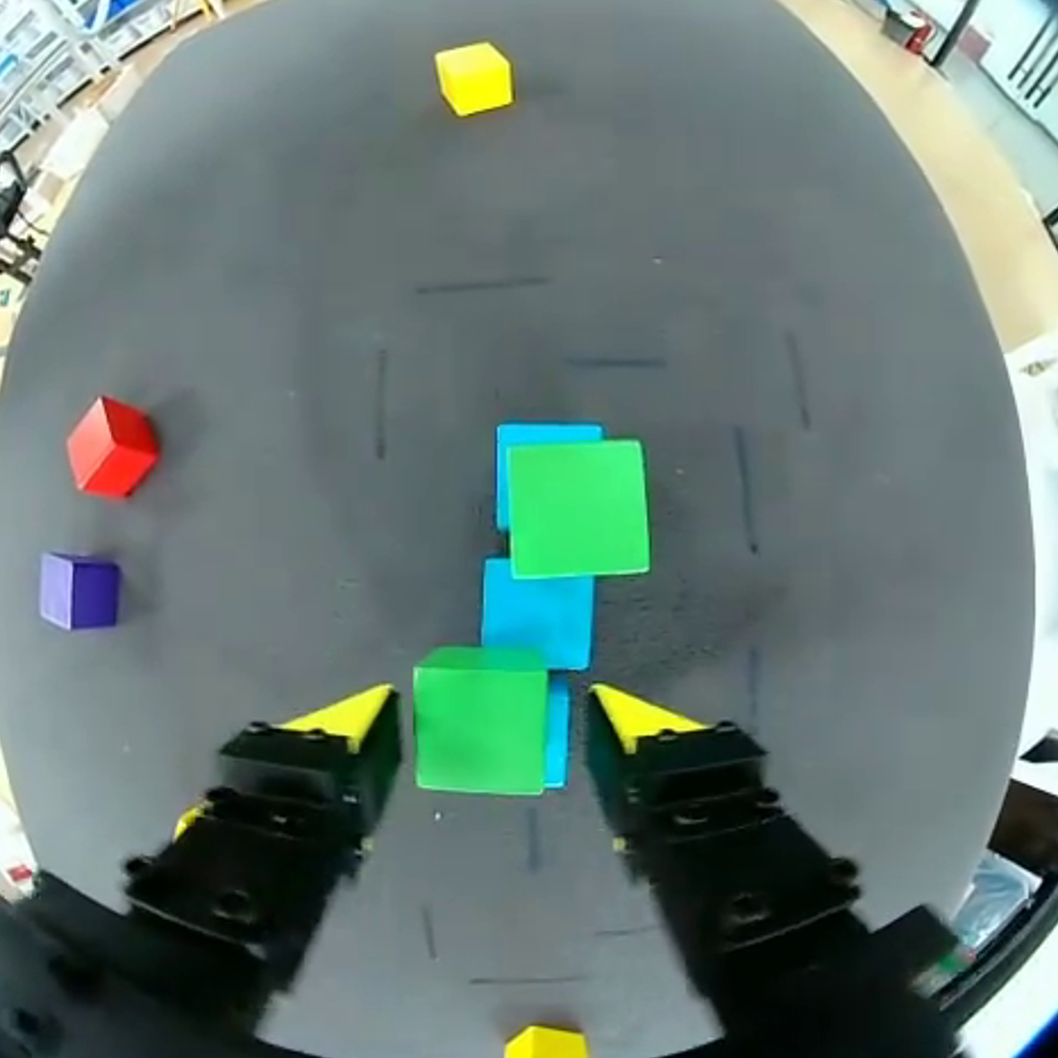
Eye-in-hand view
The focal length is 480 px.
Q: The green cube @ column 577, row 491 stays put; if you carried the red cube @ column 114, row 439 there, would you move it right or left across the image?
A: Right
Q: Is the green cube @ column 577, row 491 too broad to fit between fingers with a 0.058 m opening? Return a boolean.
A: False
